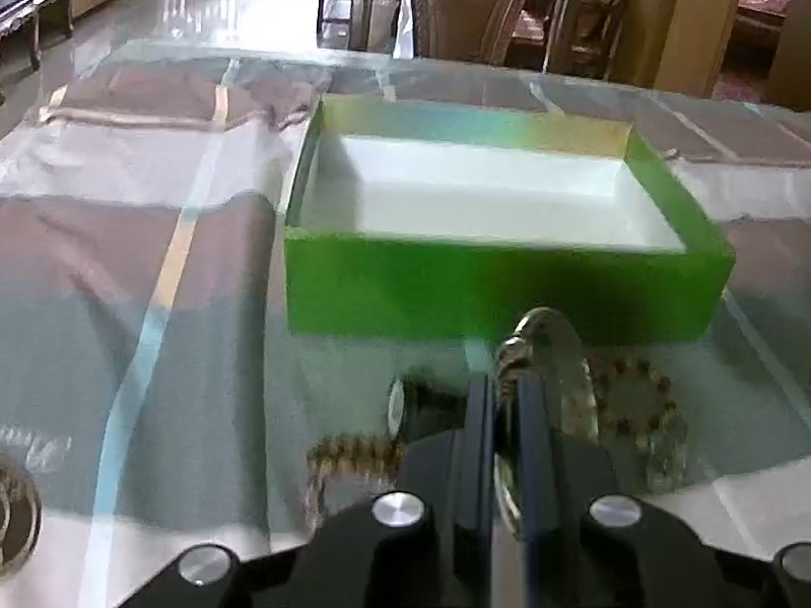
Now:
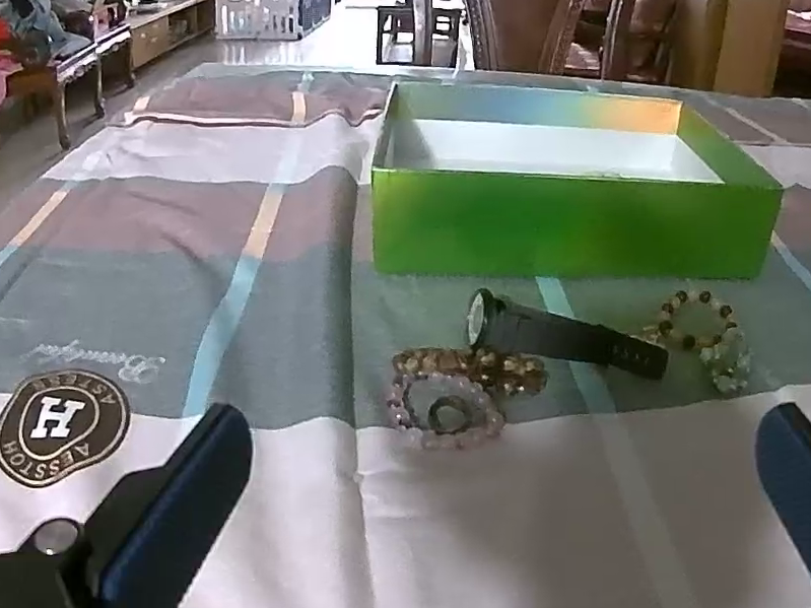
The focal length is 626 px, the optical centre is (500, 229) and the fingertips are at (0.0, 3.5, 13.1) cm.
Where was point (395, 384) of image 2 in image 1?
[309, 485]
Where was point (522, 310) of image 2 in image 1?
[444, 391]
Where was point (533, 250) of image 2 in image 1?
[461, 310]
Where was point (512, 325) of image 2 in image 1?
[433, 419]
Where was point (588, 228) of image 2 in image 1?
[522, 294]
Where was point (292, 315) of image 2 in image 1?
[203, 388]
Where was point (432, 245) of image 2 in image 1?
[352, 297]
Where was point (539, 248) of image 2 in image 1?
[468, 307]
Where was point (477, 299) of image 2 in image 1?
[397, 387]
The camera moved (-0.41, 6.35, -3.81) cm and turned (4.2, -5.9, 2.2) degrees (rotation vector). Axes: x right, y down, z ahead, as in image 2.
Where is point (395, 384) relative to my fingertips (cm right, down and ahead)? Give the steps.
Match in image 1: (309, 485)
Lens distortion: too large to triangulate
Estimated depth ~ 30.3 cm
Right of the camera ~ -5.3 cm
Down from the camera ~ 7.8 cm
Offset = (right, down, depth) - fingertips = (-5.3, 7.8, 30.3) - (0.0, 3.5, 13.1) = (-5.3, 4.3, 17.2) cm
Would closing now pinch that exact spot? no
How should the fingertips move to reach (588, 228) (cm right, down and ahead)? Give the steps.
Match in image 1: (522, 294)
Lens distortion: small
Corrected for the turn = (522, 294) rotated by (-4.2, 5.9, -2.2) degrees = (591, 340)
Shift in y = 340 - 228 = 112 px
Pixels from centre = 340 - 229 = 111 px
Depth = (focal length * move down - pixels from centre * move ahead) / shift = (626 * 6.35 - 111 * (-3.81)) / 112 = (3975.1 - (-422.91)) / 112 = 4398.01 / 112 = 39.3 cm
Right of the camera = (x - centre x) * depth / focal length = (588 - 500) * 39.3 / 626 = 5.5 cm
Down from the camera = (y - centre y) * depth / focal length = (228 - 229) * 39.3 / 626 = -0.1 cm
Offset = (right, down, depth) - fingertips = (5.5, -0.1, 39.3) - (0.0, 3.5, 13.1) = (5.5, -3.6, 26.2) cm
Would closing now pinch that exact spot? no
